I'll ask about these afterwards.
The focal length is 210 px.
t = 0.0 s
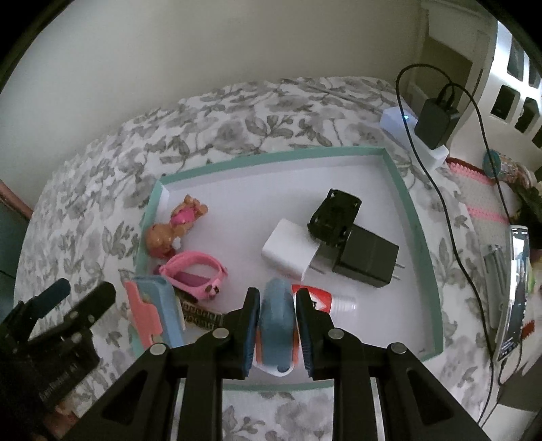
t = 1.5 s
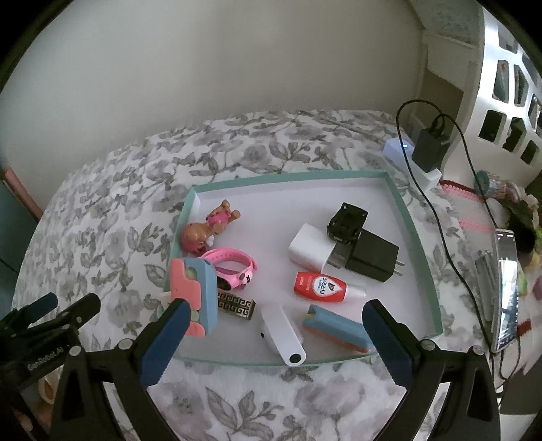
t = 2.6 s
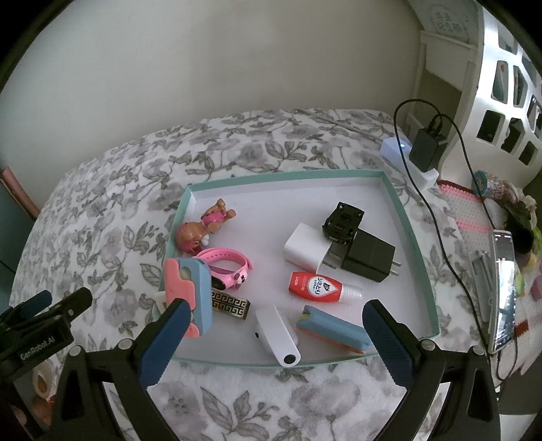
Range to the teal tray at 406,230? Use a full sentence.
Measured from the camera, the teal tray at 406,230 is 22.5 cm away.
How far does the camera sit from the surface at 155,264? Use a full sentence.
The estimated depth of the surface at 155,264 from the camera is 25.7 cm.
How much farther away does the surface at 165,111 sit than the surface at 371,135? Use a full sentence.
The difference in camera distance, the surface at 165,111 minus the surface at 371,135, is 10.5 cm.
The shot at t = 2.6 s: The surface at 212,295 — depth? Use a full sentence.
The distance from the camera to the surface at 212,295 is 20.8 cm.
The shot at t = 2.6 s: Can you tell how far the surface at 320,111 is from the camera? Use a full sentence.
Seen from the camera, the surface at 320,111 lies at a depth of 43.4 cm.
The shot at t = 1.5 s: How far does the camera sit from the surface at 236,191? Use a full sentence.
The distance from the camera to the surface at 236,191 is 29.9 cm.
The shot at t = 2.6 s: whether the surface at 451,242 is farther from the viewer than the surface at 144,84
no
